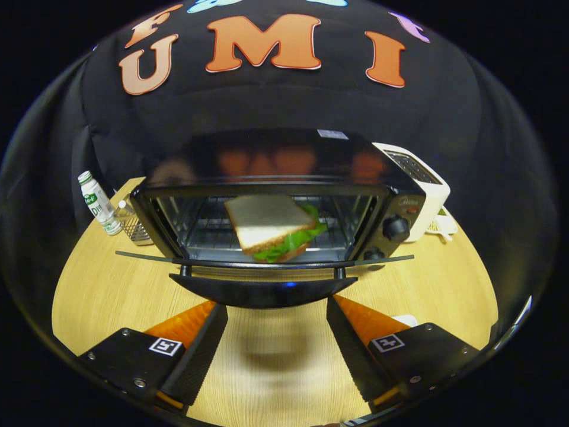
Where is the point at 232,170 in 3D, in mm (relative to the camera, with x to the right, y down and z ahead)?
(-50, -49, 181)

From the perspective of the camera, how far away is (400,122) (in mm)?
535

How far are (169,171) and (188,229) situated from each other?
110 mm

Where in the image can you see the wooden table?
[90, 290]

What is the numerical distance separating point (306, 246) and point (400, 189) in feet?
0.425

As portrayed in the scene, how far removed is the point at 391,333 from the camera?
0.244 feet

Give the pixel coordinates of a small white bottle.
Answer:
(97, 203)

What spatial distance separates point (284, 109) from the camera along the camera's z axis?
534 mm

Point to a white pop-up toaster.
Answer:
(421, 184)

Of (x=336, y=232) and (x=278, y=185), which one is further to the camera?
(x=336, y=232)

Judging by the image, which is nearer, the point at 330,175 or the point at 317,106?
the point at 330,175

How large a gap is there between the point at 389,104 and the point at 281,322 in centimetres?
75.6

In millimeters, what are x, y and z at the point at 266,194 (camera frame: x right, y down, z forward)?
(-16, -19, 168)

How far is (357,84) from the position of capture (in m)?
0.453

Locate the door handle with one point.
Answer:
(262,292)

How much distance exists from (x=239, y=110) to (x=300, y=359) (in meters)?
0.713

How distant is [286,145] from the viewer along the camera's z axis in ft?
0.776

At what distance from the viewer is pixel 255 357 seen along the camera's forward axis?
18.2 centimetres

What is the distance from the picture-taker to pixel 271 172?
17.9 cm

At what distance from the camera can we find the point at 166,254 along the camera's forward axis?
226 millimetres

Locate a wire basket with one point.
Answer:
[134,225]

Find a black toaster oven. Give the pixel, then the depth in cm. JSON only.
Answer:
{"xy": [280, 171], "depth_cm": 18.0}

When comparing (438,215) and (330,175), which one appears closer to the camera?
(330,175)
